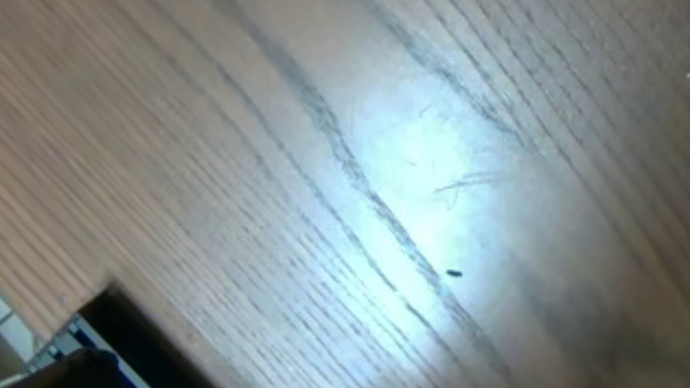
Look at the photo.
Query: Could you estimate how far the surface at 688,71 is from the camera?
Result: Somewhere near 22.4 centimetres.
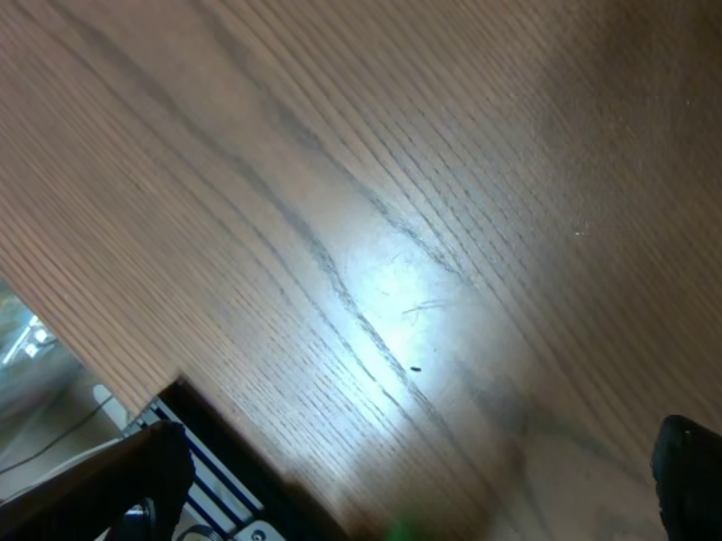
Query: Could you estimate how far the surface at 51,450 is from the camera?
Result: Somewhere near 168.9 centimetres.
